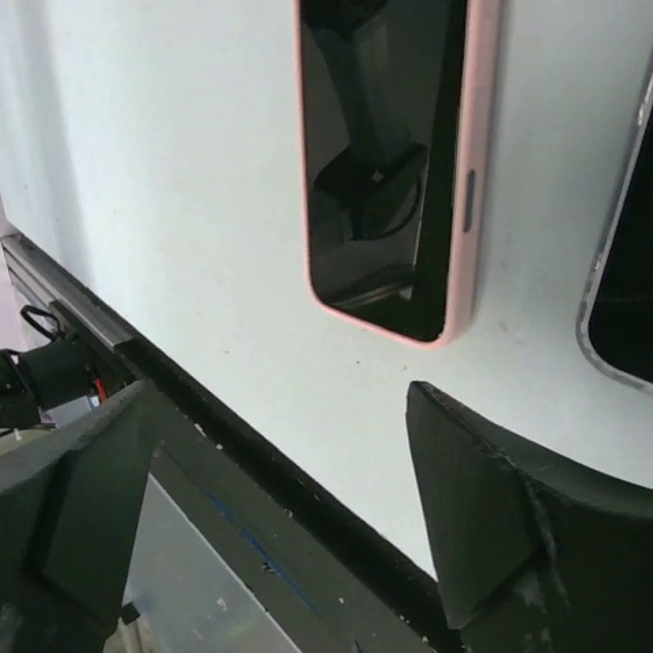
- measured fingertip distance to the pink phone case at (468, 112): 0.094 m.
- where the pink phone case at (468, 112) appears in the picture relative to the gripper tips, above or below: Above.
